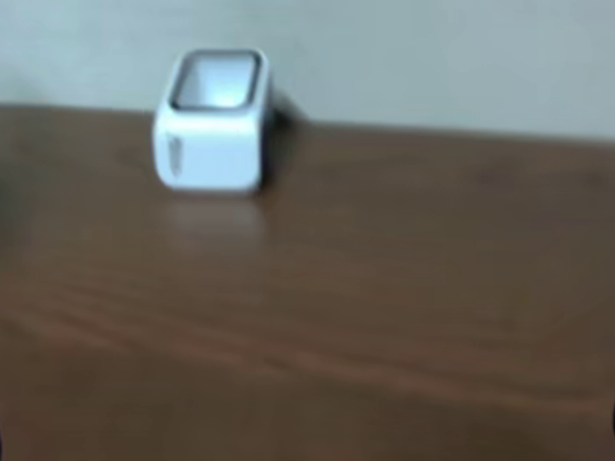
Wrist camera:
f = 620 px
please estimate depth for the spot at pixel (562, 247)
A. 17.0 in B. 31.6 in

A

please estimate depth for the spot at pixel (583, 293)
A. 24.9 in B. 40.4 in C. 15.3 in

C

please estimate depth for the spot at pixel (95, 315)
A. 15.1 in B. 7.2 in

A

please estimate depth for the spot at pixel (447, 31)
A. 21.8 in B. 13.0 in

A

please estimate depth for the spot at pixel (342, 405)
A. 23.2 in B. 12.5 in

B

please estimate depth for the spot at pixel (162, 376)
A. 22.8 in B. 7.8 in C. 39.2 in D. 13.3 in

D

